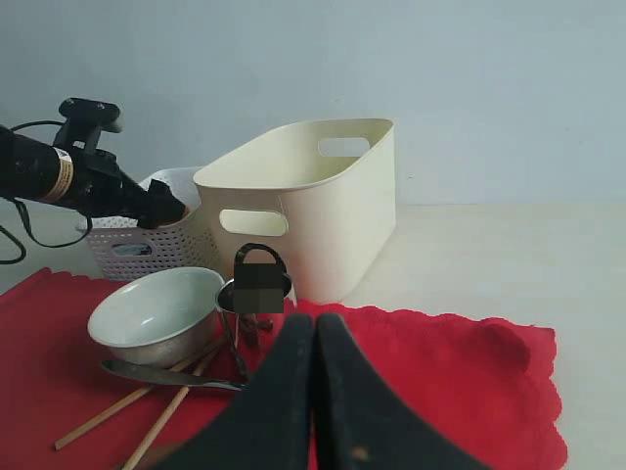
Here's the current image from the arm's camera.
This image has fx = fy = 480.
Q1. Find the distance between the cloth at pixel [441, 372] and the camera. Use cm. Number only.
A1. 36.0

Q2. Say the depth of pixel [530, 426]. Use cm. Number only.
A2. 30.9

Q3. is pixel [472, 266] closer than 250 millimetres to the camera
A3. no

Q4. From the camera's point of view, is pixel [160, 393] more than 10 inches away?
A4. yes

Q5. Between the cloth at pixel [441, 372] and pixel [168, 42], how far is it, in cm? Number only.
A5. 55.3

